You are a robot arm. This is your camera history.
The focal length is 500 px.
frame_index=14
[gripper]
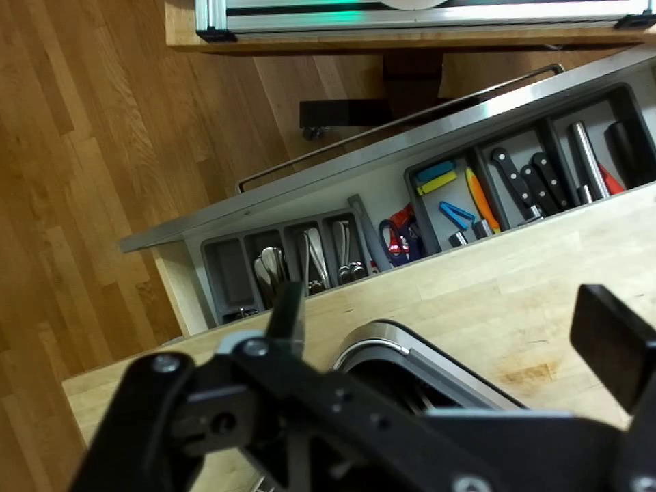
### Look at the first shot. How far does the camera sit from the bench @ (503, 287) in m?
0.58

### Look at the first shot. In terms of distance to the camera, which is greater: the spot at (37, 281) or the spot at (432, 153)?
spot at (37, 281)

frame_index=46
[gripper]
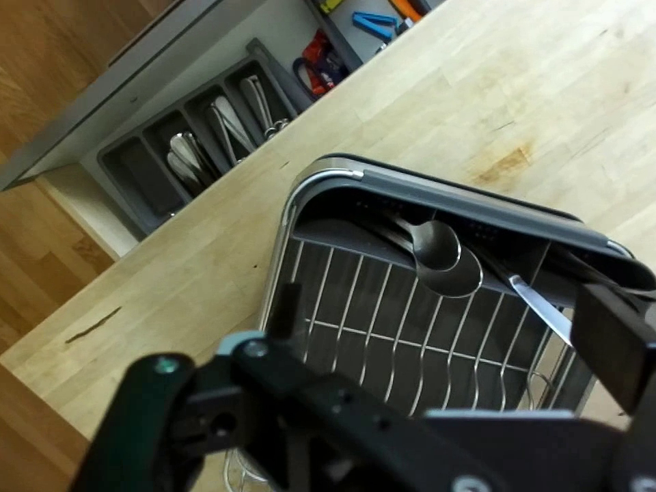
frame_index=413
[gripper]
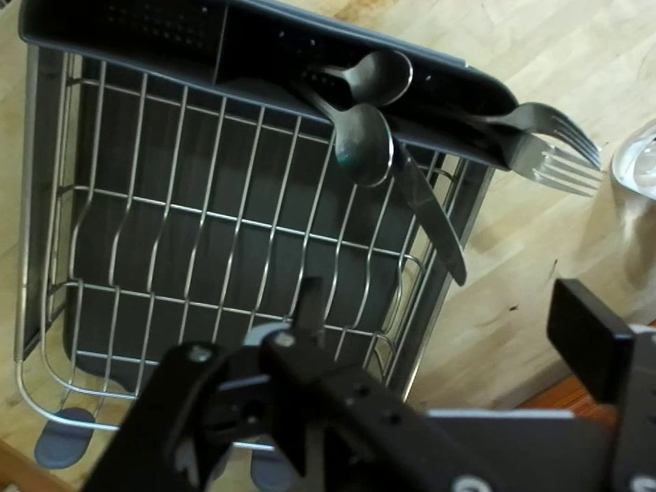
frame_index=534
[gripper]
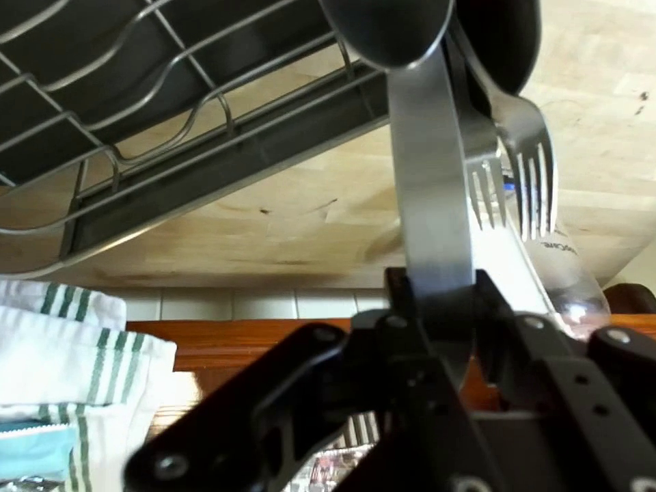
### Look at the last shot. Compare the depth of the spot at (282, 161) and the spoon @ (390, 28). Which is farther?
spot at (282, 161)

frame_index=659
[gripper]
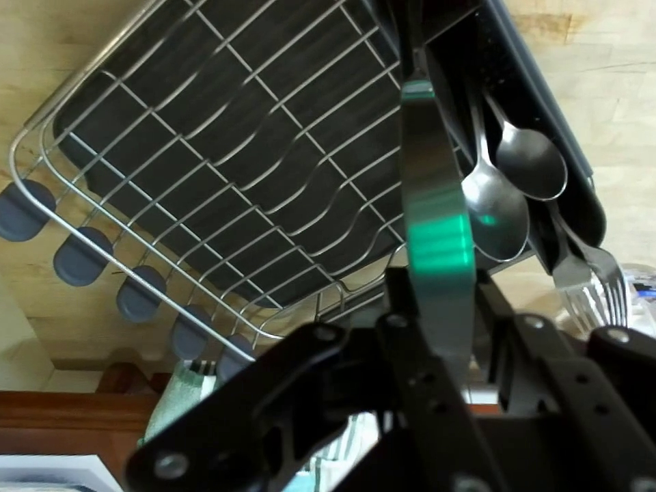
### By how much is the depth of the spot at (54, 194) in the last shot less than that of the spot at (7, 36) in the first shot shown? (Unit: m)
1.21

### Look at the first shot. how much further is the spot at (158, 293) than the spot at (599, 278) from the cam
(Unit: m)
1.11

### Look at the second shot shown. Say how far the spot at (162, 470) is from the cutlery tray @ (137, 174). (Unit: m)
0.67

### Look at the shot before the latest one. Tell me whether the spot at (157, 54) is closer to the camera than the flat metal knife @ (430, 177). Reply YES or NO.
NO

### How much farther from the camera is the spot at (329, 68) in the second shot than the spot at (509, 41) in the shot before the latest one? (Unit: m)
0.44

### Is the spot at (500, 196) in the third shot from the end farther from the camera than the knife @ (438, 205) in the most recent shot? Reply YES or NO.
YES

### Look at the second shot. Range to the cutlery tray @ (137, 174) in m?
0.70

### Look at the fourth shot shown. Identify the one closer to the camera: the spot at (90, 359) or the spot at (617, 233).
spot at (90, 359)

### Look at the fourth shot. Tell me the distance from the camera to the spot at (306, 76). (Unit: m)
0.33

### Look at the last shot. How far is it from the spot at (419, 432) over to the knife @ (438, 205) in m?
0.08

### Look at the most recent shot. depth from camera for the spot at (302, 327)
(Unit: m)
0.12

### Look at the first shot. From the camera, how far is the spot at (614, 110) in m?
0.72

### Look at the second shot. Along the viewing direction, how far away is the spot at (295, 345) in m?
0.13

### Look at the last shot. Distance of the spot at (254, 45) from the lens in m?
0.39

